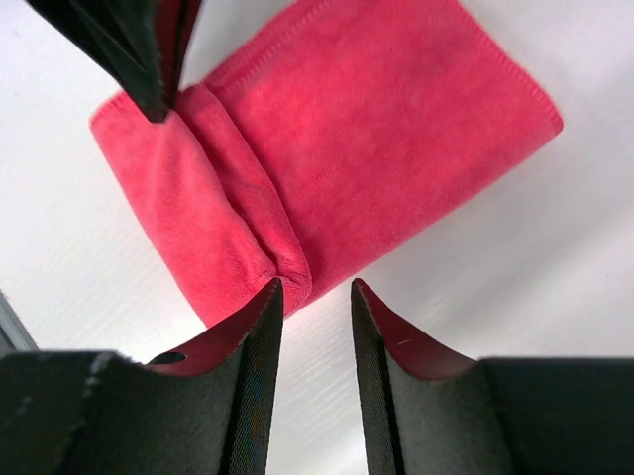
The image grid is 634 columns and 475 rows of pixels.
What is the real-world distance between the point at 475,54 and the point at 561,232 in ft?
0.37

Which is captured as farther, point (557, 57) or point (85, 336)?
point (85, 336)

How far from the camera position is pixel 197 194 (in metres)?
0.22

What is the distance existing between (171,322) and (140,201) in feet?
0.28

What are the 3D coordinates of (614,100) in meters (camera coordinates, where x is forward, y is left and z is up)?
(0.217, -0.165, 0.075)

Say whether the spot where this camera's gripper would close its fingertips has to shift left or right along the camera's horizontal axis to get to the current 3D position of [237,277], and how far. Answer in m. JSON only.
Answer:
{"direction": "left", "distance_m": 0.046}

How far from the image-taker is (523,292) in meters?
0.22

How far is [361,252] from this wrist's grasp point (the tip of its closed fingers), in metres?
0.09

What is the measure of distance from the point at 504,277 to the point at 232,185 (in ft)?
0.55

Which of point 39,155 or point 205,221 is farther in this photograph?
point 39,155

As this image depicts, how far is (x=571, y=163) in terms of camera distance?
21.9 cm

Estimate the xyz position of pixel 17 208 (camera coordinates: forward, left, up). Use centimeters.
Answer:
(28.8, 22.5, 1.9)

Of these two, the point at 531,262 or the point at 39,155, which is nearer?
the point at 531,262

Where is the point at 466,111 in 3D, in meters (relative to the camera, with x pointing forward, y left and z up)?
(0.225, -0.084, 0.071)

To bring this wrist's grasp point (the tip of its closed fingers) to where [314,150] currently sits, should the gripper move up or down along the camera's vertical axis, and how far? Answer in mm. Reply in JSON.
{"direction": "up", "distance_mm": 68}

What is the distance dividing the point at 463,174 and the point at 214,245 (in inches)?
5.85

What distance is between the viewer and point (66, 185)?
281 millimetres

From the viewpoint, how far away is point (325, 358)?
247 mm

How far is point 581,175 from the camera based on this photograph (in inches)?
8.59

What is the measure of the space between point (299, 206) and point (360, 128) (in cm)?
5.9

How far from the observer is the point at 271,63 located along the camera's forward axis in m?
0.24

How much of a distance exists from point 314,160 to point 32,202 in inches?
8.47

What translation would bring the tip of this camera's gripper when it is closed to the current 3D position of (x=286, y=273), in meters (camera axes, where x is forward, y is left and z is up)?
(0.075, 0.018, -0.005)

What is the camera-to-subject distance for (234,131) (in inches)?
9.34

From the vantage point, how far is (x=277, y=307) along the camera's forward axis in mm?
113
